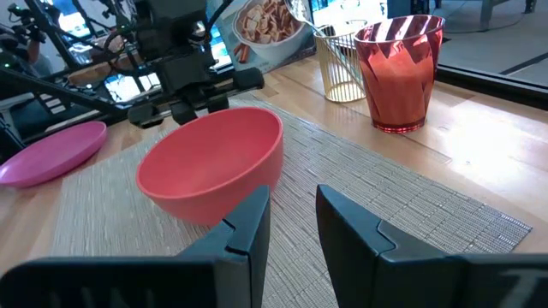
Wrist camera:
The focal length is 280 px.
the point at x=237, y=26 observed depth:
59.7 centimeters.
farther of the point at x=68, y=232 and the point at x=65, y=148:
The point at x=65, y=148.
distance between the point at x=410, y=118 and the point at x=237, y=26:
43.3 centimeters.
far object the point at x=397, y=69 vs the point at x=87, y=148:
The point at x=87, y=148.
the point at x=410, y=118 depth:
32.2 centimeters.
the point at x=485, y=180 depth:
24.9 centimeters.
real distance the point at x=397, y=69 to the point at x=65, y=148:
61.7 centimeters.
